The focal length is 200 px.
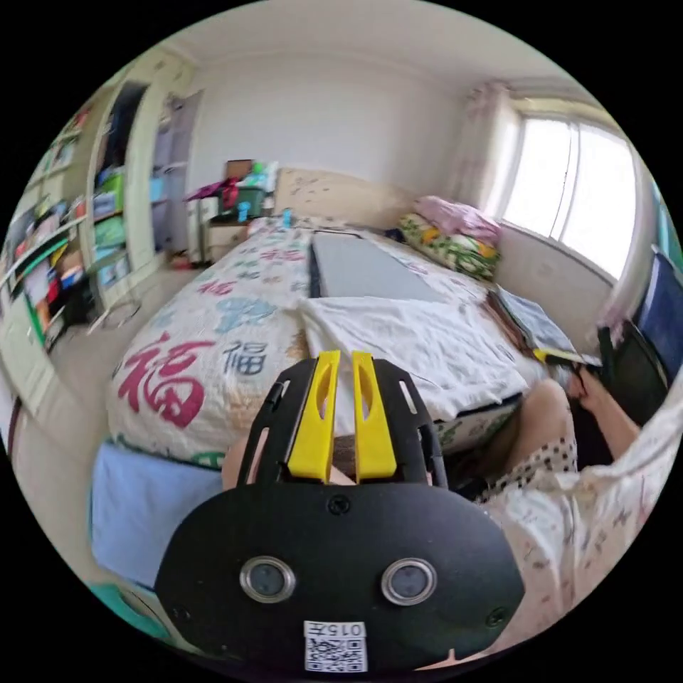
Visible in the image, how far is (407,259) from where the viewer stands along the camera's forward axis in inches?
61.37

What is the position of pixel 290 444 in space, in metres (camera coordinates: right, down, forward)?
(-0.020, 0.036, 0.069)

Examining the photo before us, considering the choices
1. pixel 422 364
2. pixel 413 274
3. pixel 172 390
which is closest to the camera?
pixel 172 390

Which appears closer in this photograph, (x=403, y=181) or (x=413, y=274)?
(x=413, y=274)

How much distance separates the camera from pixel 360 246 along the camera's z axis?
1.522m

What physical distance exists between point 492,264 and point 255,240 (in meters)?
2.393

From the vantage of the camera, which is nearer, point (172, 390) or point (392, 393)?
point (392, 393)

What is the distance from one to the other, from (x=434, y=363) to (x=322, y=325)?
329 mm

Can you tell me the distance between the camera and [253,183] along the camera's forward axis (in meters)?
1.843

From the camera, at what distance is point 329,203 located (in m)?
2.392

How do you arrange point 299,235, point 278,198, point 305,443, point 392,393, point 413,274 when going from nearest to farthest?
point 305,443 → point 392,393 → point 413,274 → point 299,235 → point 278,198

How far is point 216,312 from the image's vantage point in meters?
0.554

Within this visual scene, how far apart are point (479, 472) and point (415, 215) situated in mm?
2773

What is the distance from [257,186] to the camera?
187.3 cm

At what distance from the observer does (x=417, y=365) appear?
0.495 m

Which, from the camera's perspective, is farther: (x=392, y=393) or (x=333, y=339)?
(x=333, y=339)

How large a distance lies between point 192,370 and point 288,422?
1.410 feet

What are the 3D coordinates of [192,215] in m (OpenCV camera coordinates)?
(-1.943, -1.701, 1.778)

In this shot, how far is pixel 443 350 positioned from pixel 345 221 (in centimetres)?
246.8

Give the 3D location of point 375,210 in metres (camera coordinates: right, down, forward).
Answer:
(0.472, -2.028, 2.529)

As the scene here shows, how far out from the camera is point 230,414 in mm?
365

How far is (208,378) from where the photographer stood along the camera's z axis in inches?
14.66

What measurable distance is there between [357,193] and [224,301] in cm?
276.8
